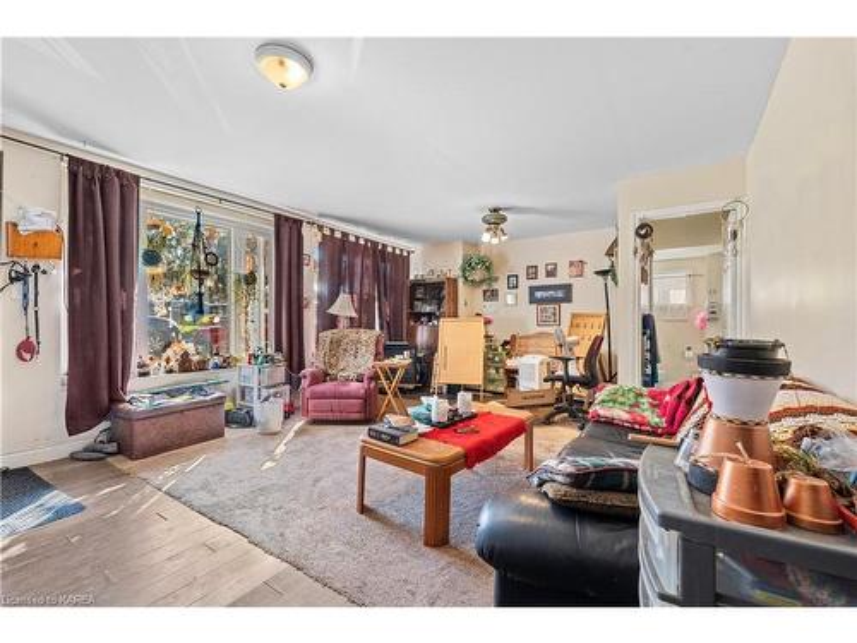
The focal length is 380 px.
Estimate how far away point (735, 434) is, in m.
0.750
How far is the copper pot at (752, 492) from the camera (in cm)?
58.9
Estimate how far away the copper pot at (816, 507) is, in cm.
57.4
